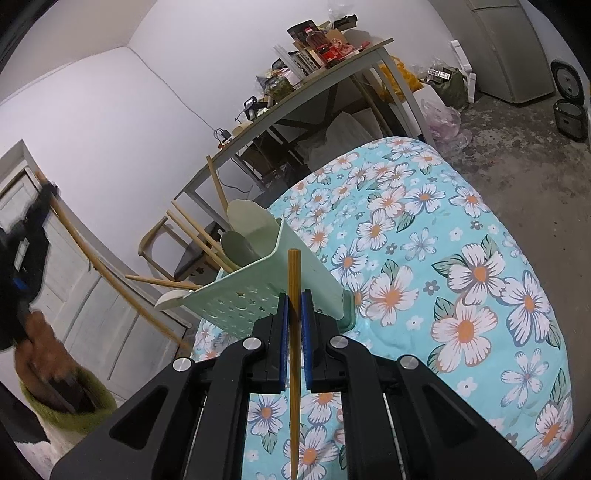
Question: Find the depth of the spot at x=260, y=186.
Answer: Around 131.2 centimetres

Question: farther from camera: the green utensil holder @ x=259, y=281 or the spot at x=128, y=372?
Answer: The spot at x=128, y=372

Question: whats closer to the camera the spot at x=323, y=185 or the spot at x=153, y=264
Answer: The spot at x=323, y=185

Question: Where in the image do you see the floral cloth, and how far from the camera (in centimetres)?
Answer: x=443, y=259, 21.3 centimetres

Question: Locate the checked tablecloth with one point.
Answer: Not in this picture

